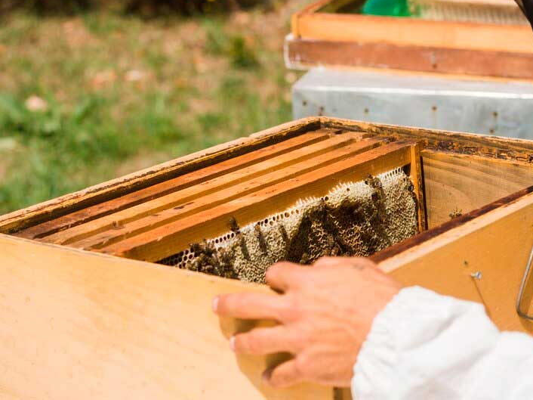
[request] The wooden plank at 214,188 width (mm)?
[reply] 24 millimetres
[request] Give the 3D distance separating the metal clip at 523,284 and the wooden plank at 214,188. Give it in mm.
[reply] 326 millimetres
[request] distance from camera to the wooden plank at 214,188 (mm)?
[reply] 1141 millimetres
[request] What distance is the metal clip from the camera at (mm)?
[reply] 1040 millimetres
